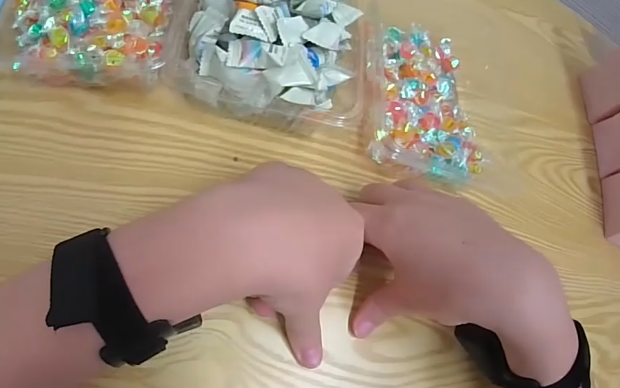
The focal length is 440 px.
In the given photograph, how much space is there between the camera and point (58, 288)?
0.15m

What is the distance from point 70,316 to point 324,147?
22.4 cm

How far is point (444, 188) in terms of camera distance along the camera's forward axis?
35.1 centimetres

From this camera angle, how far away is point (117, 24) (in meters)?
0.24

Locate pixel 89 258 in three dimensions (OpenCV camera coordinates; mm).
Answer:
(-92, 26, 165)

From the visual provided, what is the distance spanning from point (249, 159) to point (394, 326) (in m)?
0.16

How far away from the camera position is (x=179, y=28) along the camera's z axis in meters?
0.28

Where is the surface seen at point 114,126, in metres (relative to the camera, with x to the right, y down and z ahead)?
(-0.132, -0.050, 0.280)

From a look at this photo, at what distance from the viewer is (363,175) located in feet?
1.09

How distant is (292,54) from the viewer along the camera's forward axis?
10.41 inches

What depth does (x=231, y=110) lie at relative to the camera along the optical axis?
1.011 ft

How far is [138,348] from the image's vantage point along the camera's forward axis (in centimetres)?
17.8

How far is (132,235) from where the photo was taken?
0.18 meters

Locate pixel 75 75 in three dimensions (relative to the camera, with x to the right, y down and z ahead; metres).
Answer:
(-0.153, -0.087, 0.260)
